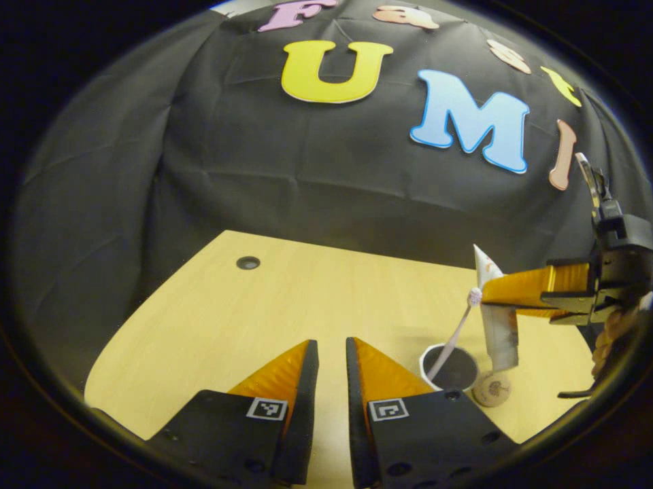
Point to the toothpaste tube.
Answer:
(498, 329)

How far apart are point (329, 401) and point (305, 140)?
0.700 meters

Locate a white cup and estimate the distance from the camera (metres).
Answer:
(432, 354), 0.235 metres

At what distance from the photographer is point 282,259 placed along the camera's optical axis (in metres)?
0.592

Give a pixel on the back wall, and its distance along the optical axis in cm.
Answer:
[275,172], 63.9 cm

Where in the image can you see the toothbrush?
(456, 334)

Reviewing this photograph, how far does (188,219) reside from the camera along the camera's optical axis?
77.3cm

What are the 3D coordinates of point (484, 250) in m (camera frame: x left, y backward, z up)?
(-0.561, -0.626, -0.020)

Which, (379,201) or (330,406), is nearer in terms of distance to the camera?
(330,406)

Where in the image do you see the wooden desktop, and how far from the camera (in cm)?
(275, 305), 41.3 cm

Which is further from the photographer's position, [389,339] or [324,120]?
[324,120]

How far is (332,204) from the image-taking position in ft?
2.158

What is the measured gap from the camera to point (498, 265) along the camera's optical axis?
2.099ft

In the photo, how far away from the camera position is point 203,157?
0.642m

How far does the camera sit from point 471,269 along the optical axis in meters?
0.675

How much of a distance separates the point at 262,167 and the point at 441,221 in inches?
23.67

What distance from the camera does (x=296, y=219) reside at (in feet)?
2.290

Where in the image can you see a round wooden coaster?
[492, 389]

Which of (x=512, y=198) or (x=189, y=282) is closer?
(x=189, y=282)

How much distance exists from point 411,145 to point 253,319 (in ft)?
2.101

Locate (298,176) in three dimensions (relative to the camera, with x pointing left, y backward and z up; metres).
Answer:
(0.085, -0.633, 0.238)

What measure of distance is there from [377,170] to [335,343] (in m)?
0.523

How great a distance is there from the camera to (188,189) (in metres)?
0.712
